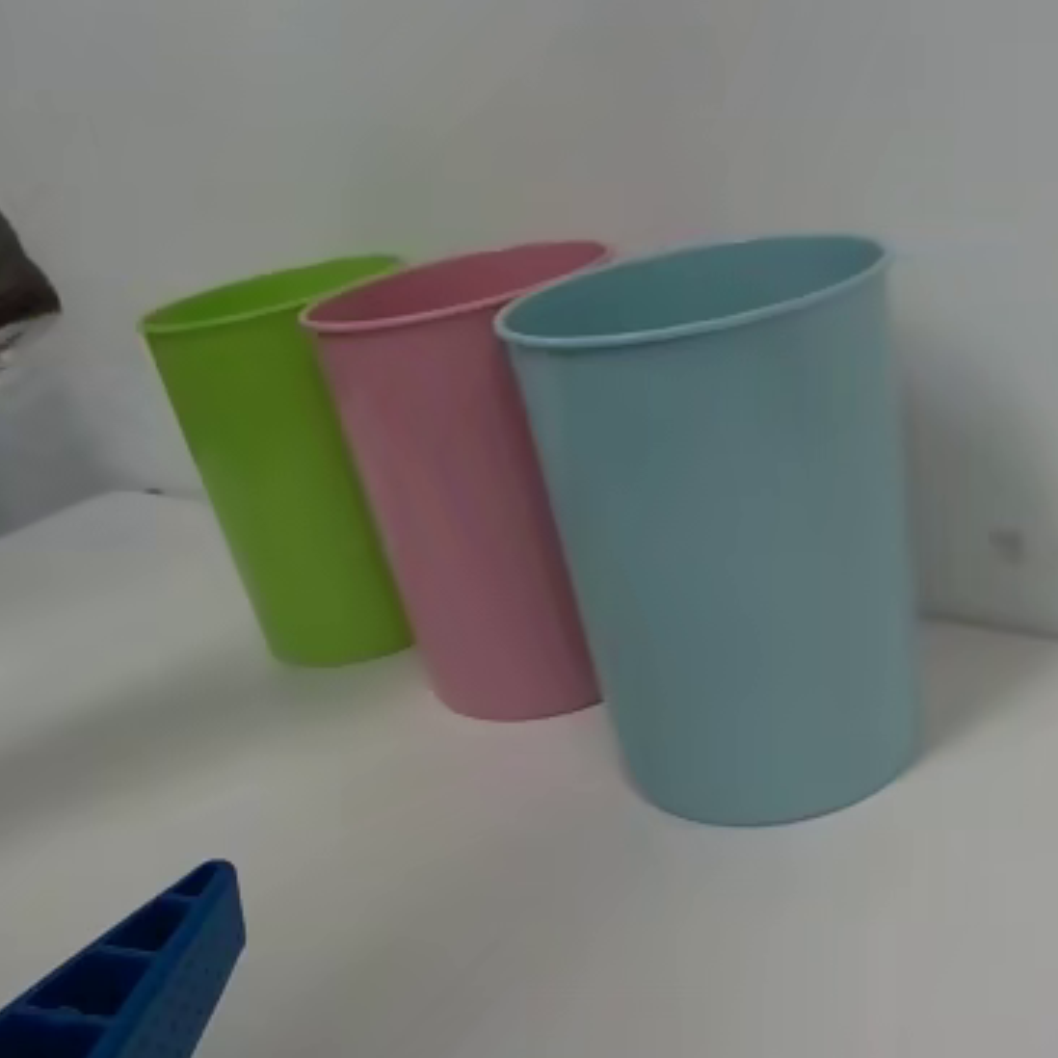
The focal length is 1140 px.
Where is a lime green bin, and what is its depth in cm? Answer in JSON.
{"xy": [258, 414], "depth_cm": 64.5}
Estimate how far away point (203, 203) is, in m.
0.85
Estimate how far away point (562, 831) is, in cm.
52.0
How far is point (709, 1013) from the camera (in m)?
0.41
